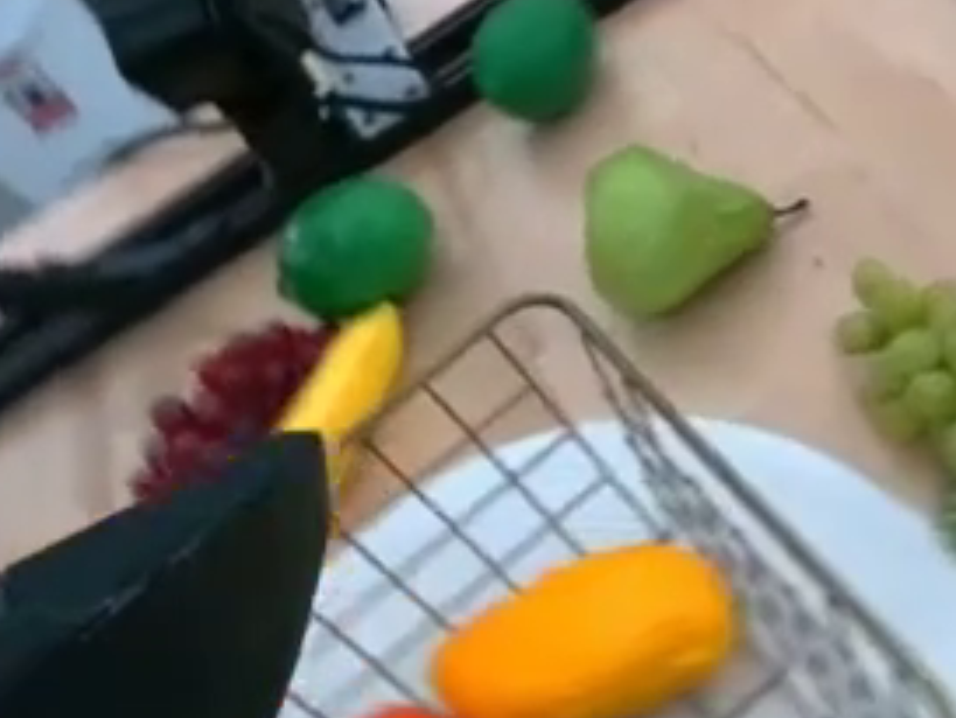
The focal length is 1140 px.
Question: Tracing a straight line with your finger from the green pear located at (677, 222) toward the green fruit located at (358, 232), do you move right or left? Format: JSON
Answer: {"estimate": "left"}

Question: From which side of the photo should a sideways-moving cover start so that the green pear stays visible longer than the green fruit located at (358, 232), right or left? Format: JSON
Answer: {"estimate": "left"}

